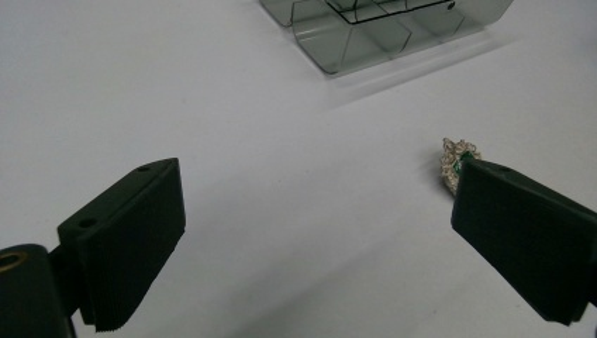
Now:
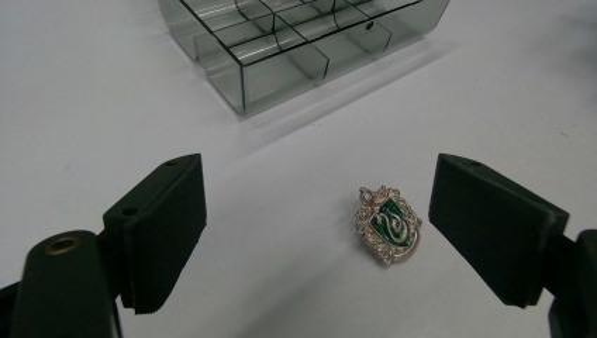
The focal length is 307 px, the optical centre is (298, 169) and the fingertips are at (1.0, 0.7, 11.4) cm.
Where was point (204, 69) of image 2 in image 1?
[295, 34]
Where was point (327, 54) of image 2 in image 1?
[410, 28]
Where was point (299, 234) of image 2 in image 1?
[386, 173]
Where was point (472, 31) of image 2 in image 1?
[528, 28]
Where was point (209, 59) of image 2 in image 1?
[303, 24]
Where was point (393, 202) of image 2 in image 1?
[471, 154]
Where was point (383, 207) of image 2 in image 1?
[463, 156]
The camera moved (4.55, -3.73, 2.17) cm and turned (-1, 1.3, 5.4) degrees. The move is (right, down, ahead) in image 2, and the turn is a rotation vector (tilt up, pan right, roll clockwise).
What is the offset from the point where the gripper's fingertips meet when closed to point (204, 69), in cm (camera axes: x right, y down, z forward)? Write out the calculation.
In image 1: (295, 34)
Lens distortion: small
Corrected for the turn = (295, 34) rotated by (1, -1.3, -5.4) degrees = (275, 29)
Parallax in x = 275 - 204 = 71 px
Pixels from centre = 275 - 298 = -23 px
Depth = (focal length * move right - pixels from centre * move ahead) / parallax = (307 * 4.55 - (-23) * 2.17) / 71 = (1396.85 - (-49.91)) / 71 = 1446.76 / 71 = 20.4 cm
Right of the camera = (x - centre x) * depth / focal length = (204 - 298) * 20.4 / 307 = -6.2 cm
Down from the camera = (y - centre y) * depth / focal length = (69 - 169) * 20.4 / 307 = -6.6 cm
Offset = (right, down, depth) - fingertips = (-6.2, -6.6, 20.4) - (1.0, 0.7, 11.4) = (-7.2, -7.3, 9.0) cm
Between the fingers? no
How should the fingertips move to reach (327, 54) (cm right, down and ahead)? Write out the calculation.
In image 1: (410, 28)
Lens distortion: small
Corrected for the turn = (410, 28) rotated by (1, -1.3, -5.4) degrees = (389, 13)
Parallax in x = 389 - 327 = 62 px
Pixels from centre = 389 - 298 = 91 px
Depth = (focal length * move right - pixels from centre * move ahead) / parallax = (307 * 4.55 - 91 * 2.17) / 62 = (1396.85 - 197.47) / 62 = 1199.38 / 62 = 19.3 cm
Right of the camera = (x - centre x) * depth / focal length = (327 - 298) * 19.3 / 307 = 1.8 cm
Down from the camera = (y - centre y) * depth / focal length = (54 - 169) * 19.3 / 307 = -7.2 cm
Offset = (right, down, depth) - fingertips = (1.8, -7.2, 19.3) - (1.0, 0.7, 11.4) = (0.8, -7.9, 7.9) cm
Between the fingers? no
